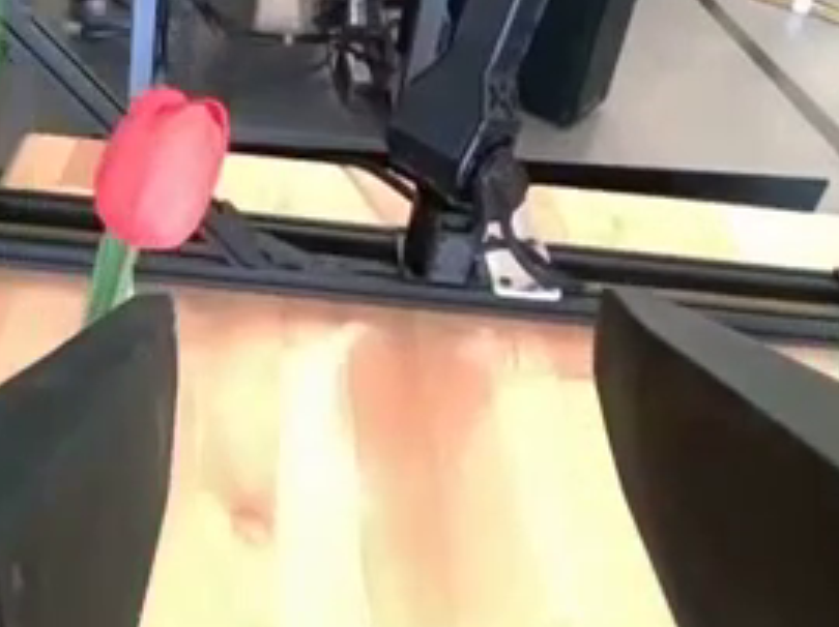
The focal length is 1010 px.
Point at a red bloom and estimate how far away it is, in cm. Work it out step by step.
Pixel: (172, 135)
Edge pixels: (134, 243), (182, 98)
Size in the image = √((182 − 134)² + (243 − 98)²) = 153 px
Real size ≈ 4.4 cm
Depth = focal length × real size / size in the image = 1010 × 4.4 / 153 = 29.0 cm
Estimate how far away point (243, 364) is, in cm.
67.7
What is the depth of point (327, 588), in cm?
53.2
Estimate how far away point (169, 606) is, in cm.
51.4
